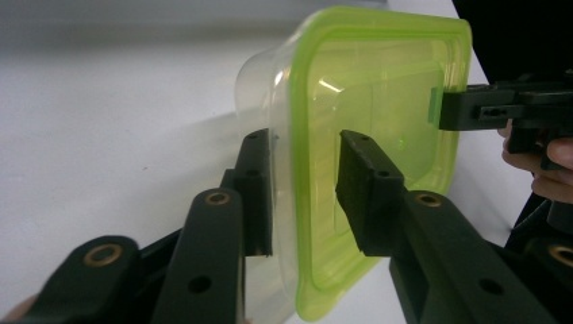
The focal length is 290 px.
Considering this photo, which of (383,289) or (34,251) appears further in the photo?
(383,289)

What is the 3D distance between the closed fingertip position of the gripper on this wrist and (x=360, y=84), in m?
0.051

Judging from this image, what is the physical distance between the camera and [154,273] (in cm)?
6.6

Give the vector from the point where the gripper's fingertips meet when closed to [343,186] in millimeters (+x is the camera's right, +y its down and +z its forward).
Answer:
(16, 14, 0)

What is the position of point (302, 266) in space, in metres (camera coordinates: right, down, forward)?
(0.005, 0.037, 0.104)

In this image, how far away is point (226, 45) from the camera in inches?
6.75

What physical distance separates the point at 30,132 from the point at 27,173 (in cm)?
1.5

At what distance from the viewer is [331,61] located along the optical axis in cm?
11.7

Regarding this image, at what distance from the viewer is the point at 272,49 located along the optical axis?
0.630 feet

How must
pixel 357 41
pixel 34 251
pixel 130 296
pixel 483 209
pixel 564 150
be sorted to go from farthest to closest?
pixel 483 209 > pixel 564 150 > pixel 357 41 > pixel 34 251 > pixel 130 296

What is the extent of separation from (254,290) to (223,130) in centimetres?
8.2

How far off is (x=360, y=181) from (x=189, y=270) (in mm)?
56

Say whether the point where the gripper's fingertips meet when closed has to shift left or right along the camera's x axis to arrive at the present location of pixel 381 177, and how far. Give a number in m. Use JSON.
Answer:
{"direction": "right", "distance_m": 0.022}

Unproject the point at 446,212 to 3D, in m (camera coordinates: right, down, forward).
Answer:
(0.040, 0.012, 0.072)

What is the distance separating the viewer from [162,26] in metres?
0.150

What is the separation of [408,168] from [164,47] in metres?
0.159

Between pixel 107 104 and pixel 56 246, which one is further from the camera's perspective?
pixel 107 104

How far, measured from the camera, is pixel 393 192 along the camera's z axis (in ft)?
0.266

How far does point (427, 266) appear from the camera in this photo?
6.2 centimetres

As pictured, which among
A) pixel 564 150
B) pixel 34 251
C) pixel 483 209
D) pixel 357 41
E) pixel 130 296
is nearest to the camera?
pixel 130 296

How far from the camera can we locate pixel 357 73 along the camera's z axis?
0.431 ft

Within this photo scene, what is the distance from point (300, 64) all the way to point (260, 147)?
0.098 ft

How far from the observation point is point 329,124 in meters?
0.126

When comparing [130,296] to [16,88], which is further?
[16,88]

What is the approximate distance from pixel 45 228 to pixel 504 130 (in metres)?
0.287

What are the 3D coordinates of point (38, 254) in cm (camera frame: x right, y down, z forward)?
(-8.5, 3.2, 9.9)

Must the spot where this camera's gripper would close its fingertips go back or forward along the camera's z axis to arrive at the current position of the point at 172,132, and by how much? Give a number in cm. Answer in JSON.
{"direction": "forward", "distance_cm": 3.1}
